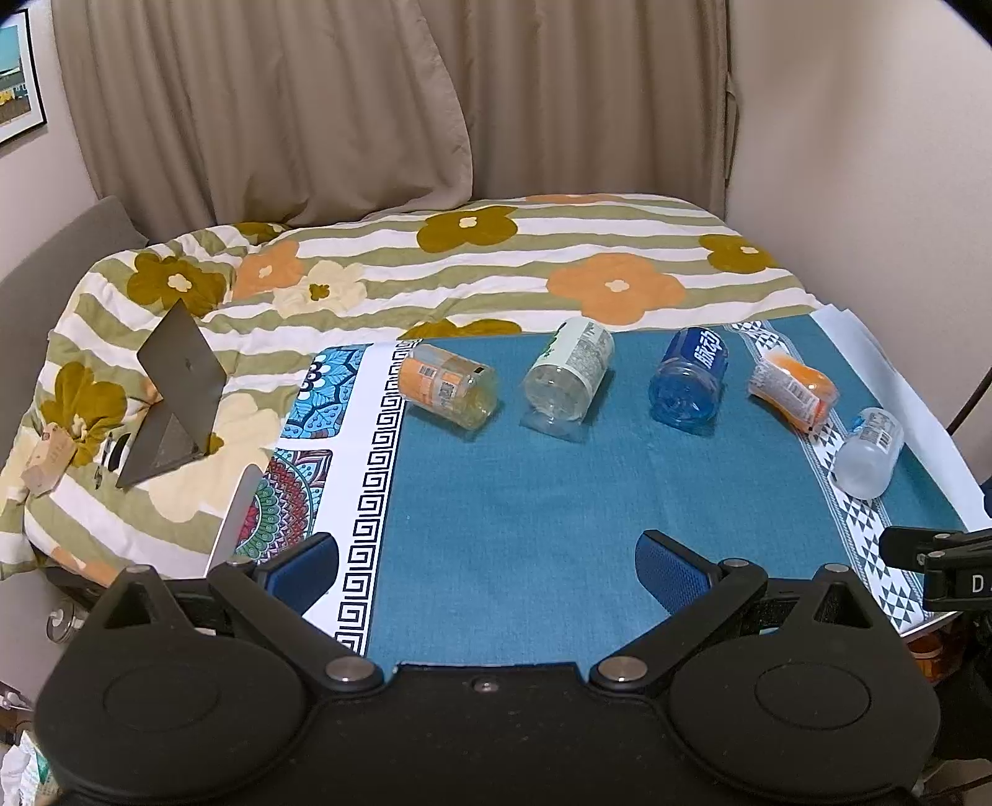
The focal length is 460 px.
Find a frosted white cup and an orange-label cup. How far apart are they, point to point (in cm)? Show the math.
Frosted white cup: pixel (870, 452), depth ≈ 29.6 cm
Orange-label cup: pixel (447, 385), depth ≈ 39.9 cm
Gap in the image plane ≈ 36.8 cm
Depth gap = 39.9 - 29.6 = 10.3 cm
Distance = √(gap in the image plane² + depth gap²) = √(36.8² + 10.3²) = 38.2 cm
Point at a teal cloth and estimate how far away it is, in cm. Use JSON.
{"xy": [514, 515], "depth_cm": 36.5}
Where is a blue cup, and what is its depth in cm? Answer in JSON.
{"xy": [688, 374], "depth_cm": 36.9}
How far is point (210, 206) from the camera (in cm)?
129.2
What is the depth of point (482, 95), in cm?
116.5
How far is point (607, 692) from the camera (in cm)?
5.7
